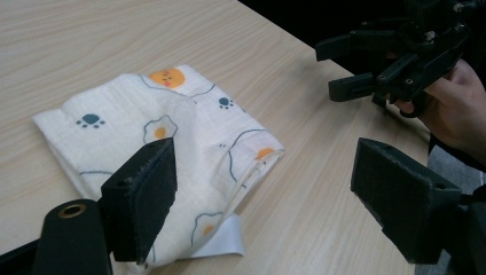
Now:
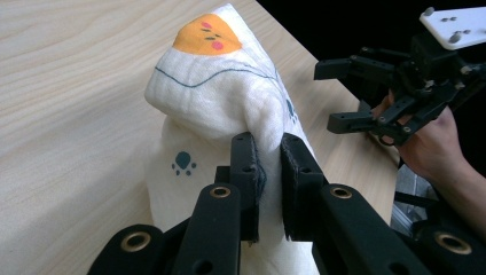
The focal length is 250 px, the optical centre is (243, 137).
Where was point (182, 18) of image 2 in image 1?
[180, 34]
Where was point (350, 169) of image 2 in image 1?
hidden
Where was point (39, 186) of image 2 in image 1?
[45, 180]
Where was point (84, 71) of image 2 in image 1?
[89, 85]
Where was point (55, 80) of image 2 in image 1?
[64, 95]
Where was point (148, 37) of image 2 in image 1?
[147, 52]
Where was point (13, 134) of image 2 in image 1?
[26, 139]
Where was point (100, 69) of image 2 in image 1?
[103, 82]
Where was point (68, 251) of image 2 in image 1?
hidden
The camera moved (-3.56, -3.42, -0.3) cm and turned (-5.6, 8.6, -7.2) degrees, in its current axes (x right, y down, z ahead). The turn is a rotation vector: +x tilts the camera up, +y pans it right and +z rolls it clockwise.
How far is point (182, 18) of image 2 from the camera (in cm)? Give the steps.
Same point in image 1: (180, 34)
Lens distortion: small
Without the rotation = (180, 34) rotated by (5.6, -8.6, 7.2) degrees = (151, -12)
Shift in x = 151 - 182 = -31 px
Pixels from centre = 151 - 243 = -92 px
Depth = (focal length * move right - pixels from centre * move ahead) / shift = (250 * (-3.56) - (-92) * (-0.3)) / (-31) = (-890 - 27.6) / (-31) = -917.6 / (-31) = 29.6 cm
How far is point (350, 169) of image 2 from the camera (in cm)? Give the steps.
Same point in image 1: hidden, so can't triangulate
Depth by eye ~ 30.2 cm
